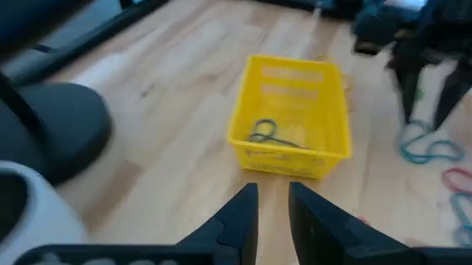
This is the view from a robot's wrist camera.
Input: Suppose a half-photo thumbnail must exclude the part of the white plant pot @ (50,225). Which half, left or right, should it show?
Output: right
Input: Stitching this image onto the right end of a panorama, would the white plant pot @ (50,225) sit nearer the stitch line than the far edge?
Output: yes
